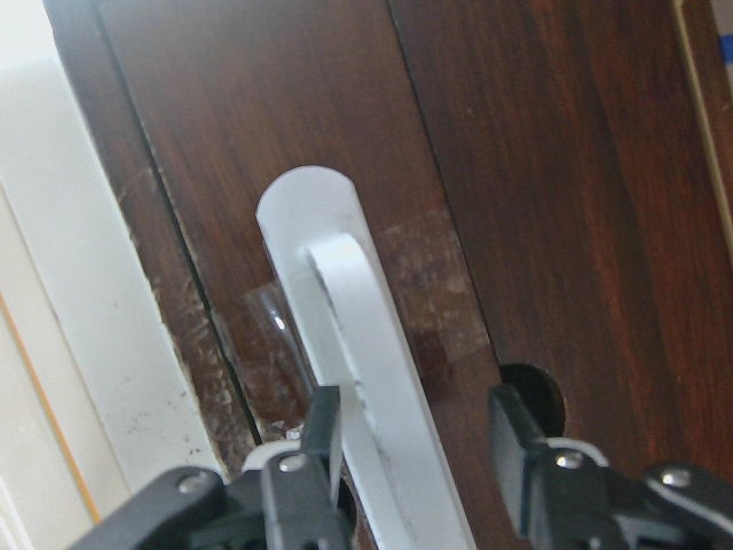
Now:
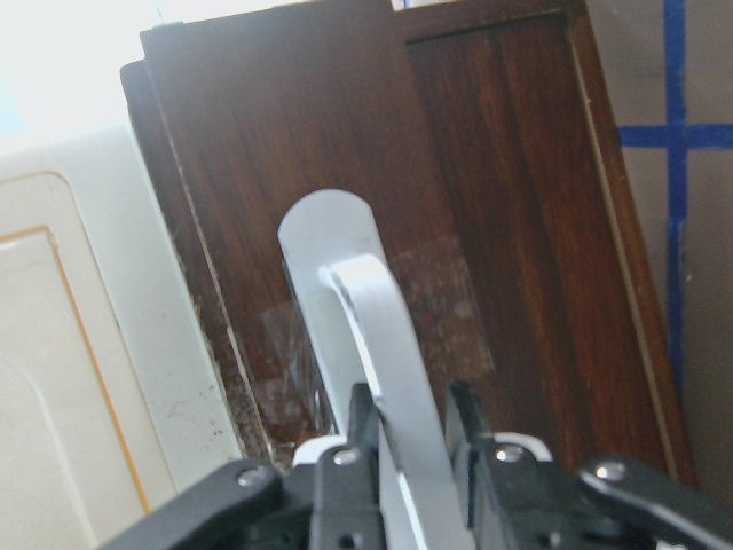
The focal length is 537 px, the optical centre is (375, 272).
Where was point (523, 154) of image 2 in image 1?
[592, 77]
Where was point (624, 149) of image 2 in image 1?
[729, 66]
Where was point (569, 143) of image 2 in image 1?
[655, 61]
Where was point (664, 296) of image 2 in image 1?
out of view
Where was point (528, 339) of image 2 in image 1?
[599, 325]
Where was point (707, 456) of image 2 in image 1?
out of view
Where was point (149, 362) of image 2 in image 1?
[100, 364]
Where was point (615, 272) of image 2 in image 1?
[716, 234]
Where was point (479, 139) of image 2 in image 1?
[531, 57]
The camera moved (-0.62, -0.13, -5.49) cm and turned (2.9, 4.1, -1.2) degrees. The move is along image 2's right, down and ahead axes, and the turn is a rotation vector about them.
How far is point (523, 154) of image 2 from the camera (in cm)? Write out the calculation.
Match in image 1: (592, 77)
Lens distortion: small
Corrected for the turn = (592, 77) rotated by (-2.9, -4.1, 1.2) degrees = (549, 116)
Parallax in y = 116 - 154 = -38 px
Pixels from centre = 116 - 272 = -156 px
Depth = (focal length * move down - pixels from centre * move ahead) / parallax = (537 * (-0.13) - (-156) * (-5.49)) / (-38) = (-69.81 - 856.44) / (-38) = -926.25 / (-38) = 24.4 cm
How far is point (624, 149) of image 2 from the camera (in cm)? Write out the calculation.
Match in image 1: (729, 66)
Lens distortion: small
Corrected for the turn = (729, 66) rotated by (-2.9, -4.1, 1.2) degrees = (675, 111)
Parallax in x = 675 - 624 = 51 px
Pixels from centre = 675 - 375 = 300 px
Depth = (focal length * move right - pixels from centre * move ahead) / parallax = (537 * (-0.62) - 300 * (-5.49)) / 51 = (-332.94 - (-1647)) / 51 = 1314.06 / 51 = 25.8 cm
